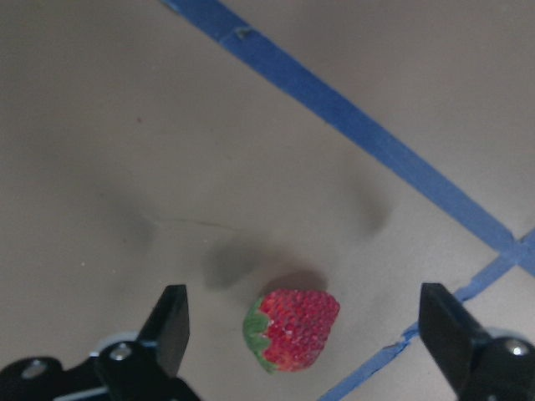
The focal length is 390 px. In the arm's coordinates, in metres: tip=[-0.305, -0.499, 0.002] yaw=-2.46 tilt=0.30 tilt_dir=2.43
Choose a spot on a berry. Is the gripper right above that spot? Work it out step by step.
Berry: pixel (291, 331)
Going straight down, the gripper lands at: (302, 294)
Gap right in the image ~ -0.006 m
Gap up in the image ~ -0.001 m
Image right, in the arm's axes = (cos(yaw), sin(yaw)) = (cos(-2.46), sin(-2.46)) = (-0.777, -0.630)
Image up, in the arm's axes = (-sin(yaw), cos(yaw)) = (0.630, -0.777)
Move = gap right * image right + gap up * image up = -0.006 * (-0.777, -0.630) + (-0.001) * (0.630, -0.777) = (0.004, 0.005) m
Target = tip + move = (-0.305, -0.499) + (0.004, 0.005) = (-0.301, -0.494) m
Length of the move = sqrt(0.004**2 + 0.005**2) = 0.006 m
Lined up (within 0.02 m)? 0.006 < 0.02, so yes
